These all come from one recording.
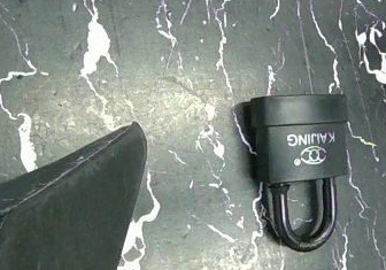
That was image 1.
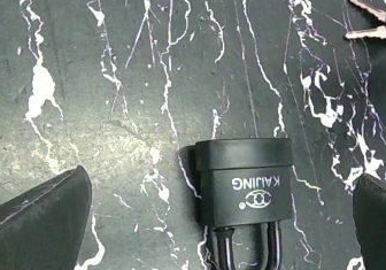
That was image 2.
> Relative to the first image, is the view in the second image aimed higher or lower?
Higher.
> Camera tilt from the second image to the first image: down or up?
Down.
